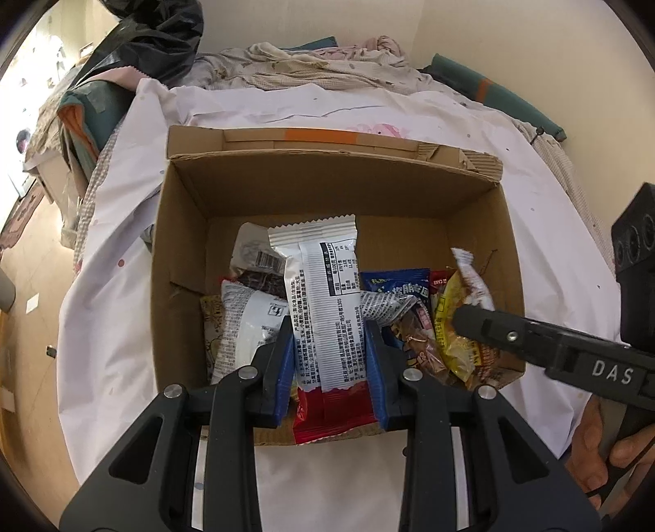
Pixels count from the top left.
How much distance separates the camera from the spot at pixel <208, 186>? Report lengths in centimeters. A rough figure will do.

18 centimetres

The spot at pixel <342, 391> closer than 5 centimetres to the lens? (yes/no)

no

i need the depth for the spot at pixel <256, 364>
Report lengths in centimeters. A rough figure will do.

9 centimetres

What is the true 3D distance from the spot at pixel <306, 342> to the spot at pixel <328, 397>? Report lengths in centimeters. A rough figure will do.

3 centimetres

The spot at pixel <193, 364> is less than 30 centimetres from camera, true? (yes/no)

yes

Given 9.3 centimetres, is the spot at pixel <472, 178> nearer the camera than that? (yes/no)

no

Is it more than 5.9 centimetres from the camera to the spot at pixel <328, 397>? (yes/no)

yes

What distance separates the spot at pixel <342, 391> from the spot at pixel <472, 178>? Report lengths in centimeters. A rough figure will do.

20 centimetres

